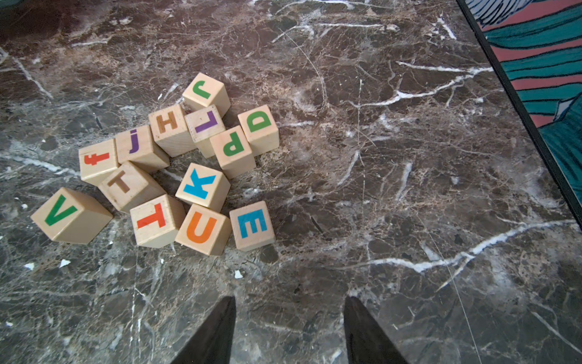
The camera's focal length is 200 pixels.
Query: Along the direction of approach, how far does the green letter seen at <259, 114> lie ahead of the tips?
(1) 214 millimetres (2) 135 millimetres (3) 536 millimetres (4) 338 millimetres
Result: (2)
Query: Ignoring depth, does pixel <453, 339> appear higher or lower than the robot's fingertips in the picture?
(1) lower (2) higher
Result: (1)
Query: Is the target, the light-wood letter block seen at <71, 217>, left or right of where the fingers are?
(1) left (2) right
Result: (1)
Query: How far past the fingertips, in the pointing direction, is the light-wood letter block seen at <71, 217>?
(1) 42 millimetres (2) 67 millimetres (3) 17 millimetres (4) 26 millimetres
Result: (2)
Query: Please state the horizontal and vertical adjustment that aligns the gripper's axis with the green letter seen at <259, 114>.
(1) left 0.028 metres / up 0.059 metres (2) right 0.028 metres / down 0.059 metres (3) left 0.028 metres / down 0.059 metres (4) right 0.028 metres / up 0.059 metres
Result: (1)
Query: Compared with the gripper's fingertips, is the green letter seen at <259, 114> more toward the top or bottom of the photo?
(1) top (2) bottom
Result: (1)
